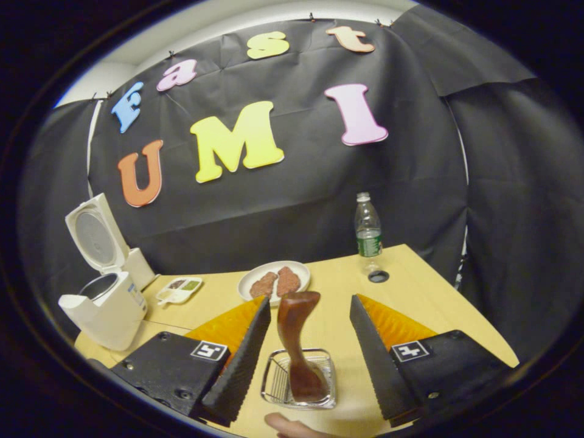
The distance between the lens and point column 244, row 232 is 76.1 cm.
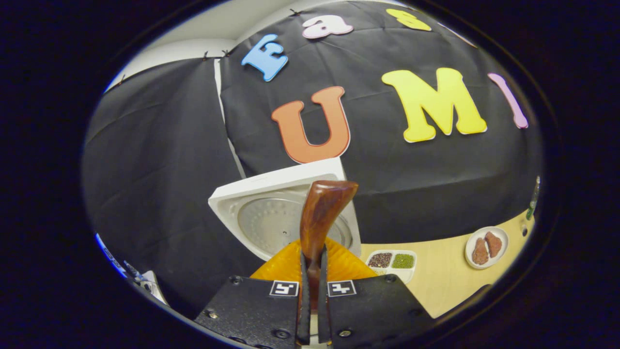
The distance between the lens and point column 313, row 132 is 58.3 cm.
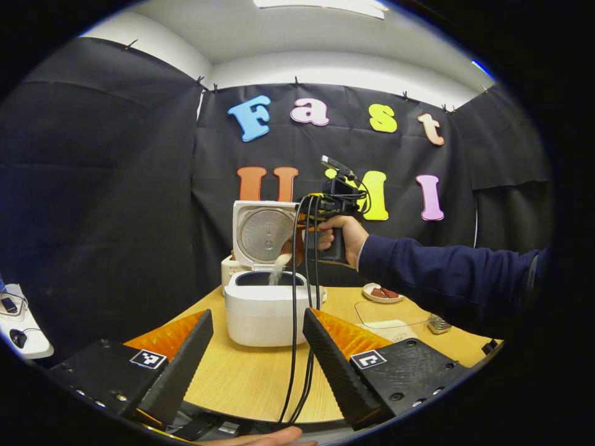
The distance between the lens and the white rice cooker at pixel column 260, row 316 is 37.0 cm.
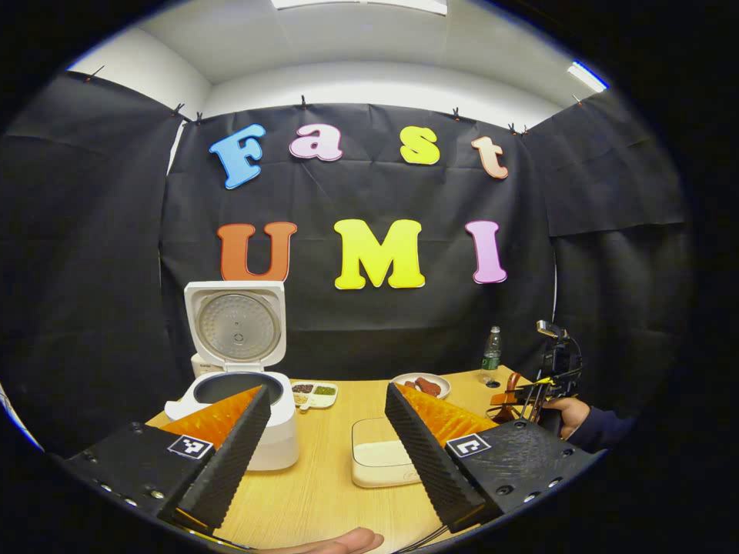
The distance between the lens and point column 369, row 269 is 97.7 cm.
